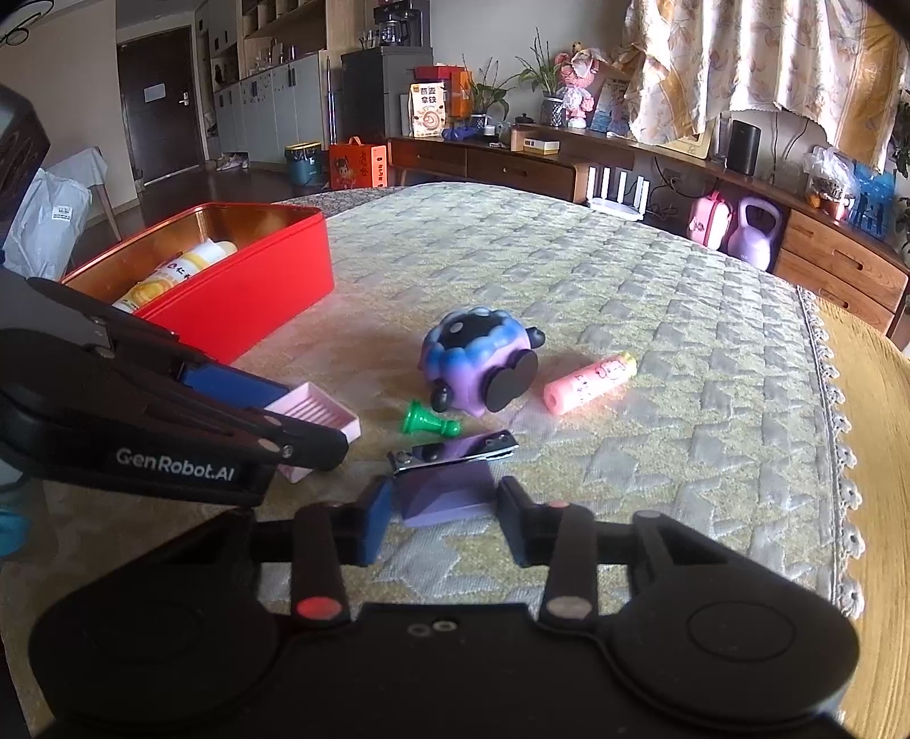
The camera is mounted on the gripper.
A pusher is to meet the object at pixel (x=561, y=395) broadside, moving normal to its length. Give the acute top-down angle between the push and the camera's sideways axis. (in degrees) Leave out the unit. 63
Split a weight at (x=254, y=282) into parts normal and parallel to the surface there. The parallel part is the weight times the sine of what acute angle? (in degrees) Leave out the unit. 90
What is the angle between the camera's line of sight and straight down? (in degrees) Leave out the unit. 52
